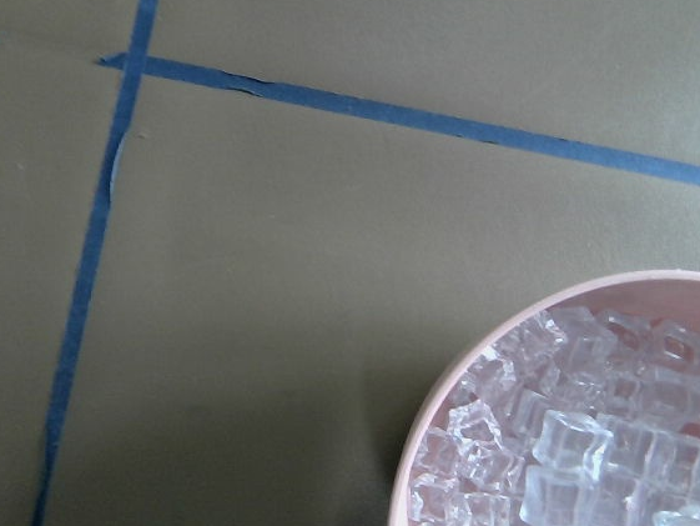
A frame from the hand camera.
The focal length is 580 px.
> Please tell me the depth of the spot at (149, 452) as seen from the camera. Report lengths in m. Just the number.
0.300
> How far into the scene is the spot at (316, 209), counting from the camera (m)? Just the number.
0.306
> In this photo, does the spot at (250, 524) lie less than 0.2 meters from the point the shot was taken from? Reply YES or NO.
NO
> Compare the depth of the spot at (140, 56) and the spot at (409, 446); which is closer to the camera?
spot at (409, 446)
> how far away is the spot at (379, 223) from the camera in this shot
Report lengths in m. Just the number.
0.307
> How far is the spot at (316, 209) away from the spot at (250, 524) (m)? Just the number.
0.169
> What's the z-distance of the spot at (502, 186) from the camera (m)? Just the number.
0.310
